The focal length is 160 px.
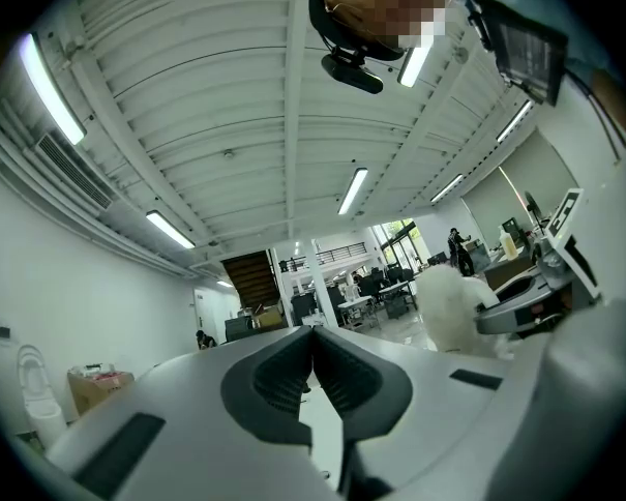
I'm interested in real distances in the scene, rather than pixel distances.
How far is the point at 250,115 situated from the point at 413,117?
2178mm

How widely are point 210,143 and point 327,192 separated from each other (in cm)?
206.9

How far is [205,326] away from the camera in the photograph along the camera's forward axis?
3.985 metres

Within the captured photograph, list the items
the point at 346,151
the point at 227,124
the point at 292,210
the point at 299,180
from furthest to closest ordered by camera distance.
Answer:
the point at 292,210, the point at 299,180, the point at 346,151, the point at 227,124

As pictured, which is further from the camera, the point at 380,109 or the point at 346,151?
the point at 346,151

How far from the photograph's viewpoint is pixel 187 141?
119.4cm

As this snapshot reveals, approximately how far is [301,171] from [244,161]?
2.757 ft

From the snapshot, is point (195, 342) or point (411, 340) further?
point (195, 342)

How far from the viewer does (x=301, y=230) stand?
4051 millimetres

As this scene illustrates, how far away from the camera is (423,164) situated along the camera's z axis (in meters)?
2.664

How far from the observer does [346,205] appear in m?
2.913

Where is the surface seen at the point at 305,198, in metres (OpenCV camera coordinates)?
(-0.135, -0.989, 2.856)

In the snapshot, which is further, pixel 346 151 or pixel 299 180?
pixel 299 180

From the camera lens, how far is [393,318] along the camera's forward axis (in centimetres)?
363.3

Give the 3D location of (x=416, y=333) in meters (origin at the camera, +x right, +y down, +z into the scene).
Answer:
(1.826, 1.474, 2.289)

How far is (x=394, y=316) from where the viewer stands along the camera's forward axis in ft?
11.914

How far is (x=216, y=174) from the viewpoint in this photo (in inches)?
69.10

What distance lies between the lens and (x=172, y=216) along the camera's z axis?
202.3cm

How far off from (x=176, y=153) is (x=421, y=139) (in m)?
3.326

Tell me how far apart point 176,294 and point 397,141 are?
576.1 cm

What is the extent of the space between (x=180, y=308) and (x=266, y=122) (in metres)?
4.472

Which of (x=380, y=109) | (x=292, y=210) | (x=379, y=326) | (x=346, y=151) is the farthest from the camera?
(x=379, y=326)

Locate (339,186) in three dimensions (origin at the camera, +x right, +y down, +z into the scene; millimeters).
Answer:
(511, -1202, 2802)
